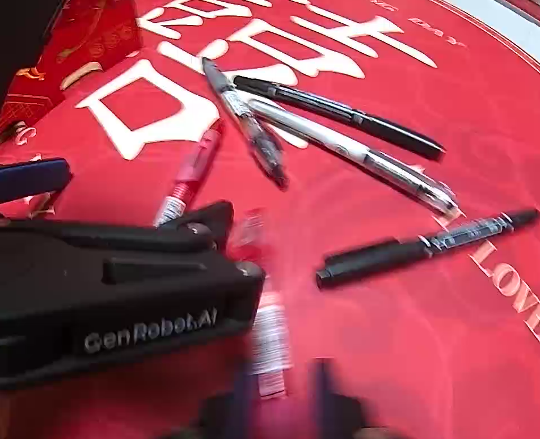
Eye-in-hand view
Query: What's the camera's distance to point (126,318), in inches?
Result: 2.9
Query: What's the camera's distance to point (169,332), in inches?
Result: 3.2
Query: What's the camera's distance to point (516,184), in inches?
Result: 7.1
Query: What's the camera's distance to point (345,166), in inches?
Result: 7.2
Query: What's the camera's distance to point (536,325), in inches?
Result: 5.1
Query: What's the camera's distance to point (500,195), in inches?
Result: 6.9
